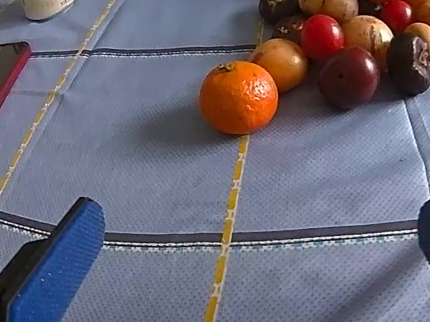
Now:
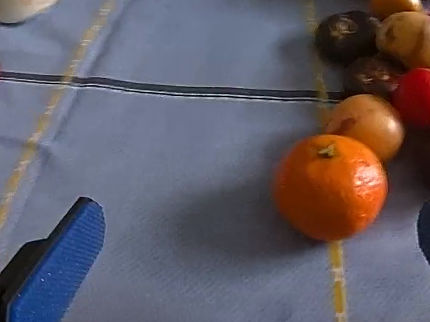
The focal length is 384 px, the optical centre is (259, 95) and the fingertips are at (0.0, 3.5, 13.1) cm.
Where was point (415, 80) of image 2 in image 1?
[312, 23]
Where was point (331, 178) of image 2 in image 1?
[226, 84]
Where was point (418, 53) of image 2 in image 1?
[324, 6]
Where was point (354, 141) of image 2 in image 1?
[254, 64]
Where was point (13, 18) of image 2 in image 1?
[41, 16]
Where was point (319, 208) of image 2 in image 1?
[221, 107]
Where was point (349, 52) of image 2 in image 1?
[282, 14]
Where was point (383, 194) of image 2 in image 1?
[274, 100]
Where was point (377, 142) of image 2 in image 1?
[279, 69]
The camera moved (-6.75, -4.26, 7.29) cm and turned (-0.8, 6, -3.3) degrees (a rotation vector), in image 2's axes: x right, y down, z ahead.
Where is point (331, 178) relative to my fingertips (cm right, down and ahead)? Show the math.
In image 1: (226, 84)
Lens distortion: small
Corrected for the turn = (226, 84) rotated by (0.8, -6, 3.3) degrees = (186, 75)
Disparity in x = 186 - 331 = -145 px
Pixels from centre = 186 - 259 = -73 px
Depth = (focal length × move right - pixels from centre × move ahead) / disparity = (384 × (-6.75) - (-73) × 7.29) / (-145) = (-2592 - (-532.17)) / (-145) = -2059.83 / (-145) = 14.2 cm
Right of the camera = (x - centre x) × depth / focal length = (331 - 259) × 14.2 / 384 = 2.7 cm
Down from the camera = (y - centre y) × depth / focal length = (178 - 95) × 14.2 / 384 = 3.1 cm
From the fingertips = (right, down, depth) - fingertips = (2.7, 3.1, 14.2) - (0.0, 3.5, 13.1) = (2.7, -0.4, 1.1) cm
Would the fingertips close on that exact spot? maybe
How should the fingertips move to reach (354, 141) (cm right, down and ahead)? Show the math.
In image 1: (254, 64)
Lens distortion: small
Corrected for the turn = (254, 64) rotated by (0.8, -6, 3.3) degrees = (216, 57)
Disparity in x = 216 - 354 = -138 px
Pixels from centre = 216 - 259 = -43 px
Depth = (focal length × move right - pixels from centre × move ahead) / disparity = (384 × (-6.75) - (-43) × 7.29) / (-138) = (-2592 - (-313.47)) / (-138) = -2278.53 / (-138) = 16.5 cm
Right of the camera = (x - centre x) × depth / focal length = (354 - 259) × 16.5 / 384 = 4.1 cm
Down from the camera = (y - centre y) × depth / focal length = (141 - 95) × 16.5 / 384 = 2.0 cm
From the fingertips = (right, down, depth) - fingertips = (4.1, 2.0, 16.5) - (0.0, 3.5, 13.1) = (4.1, -1.5, 3.4) cm
Would the fingertips close on that exact spot? no
